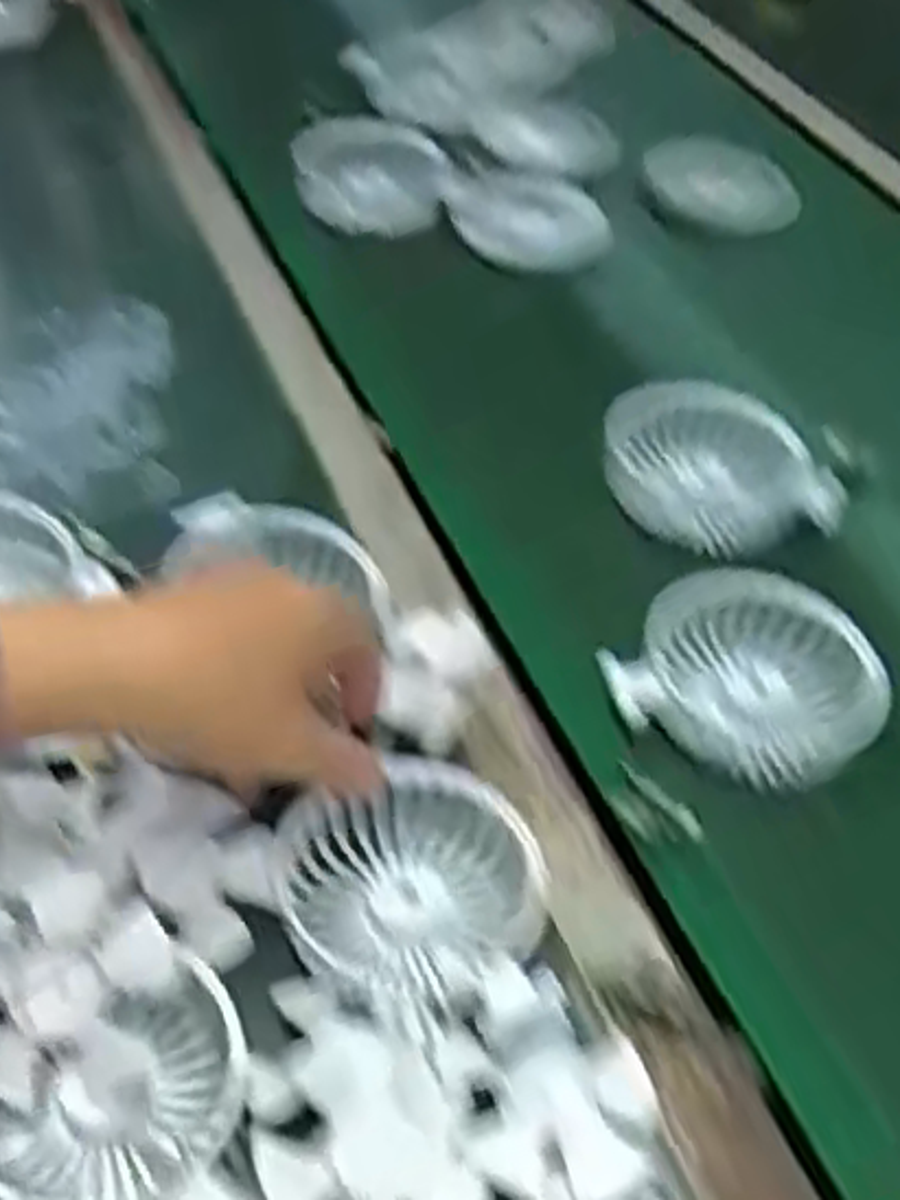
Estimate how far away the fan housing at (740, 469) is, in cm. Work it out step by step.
Edge pixels: (603, 426), (843, 514)
True size ≈ 12.6 cm
Apparent size = √((843 - 603)² + (514 - 426)²) = 256 px
Focal length ≈ 1290 px
Distance from the camera = focal length · true size / apparent size = 1290 · 12.6 / 256 = 63.5 cm
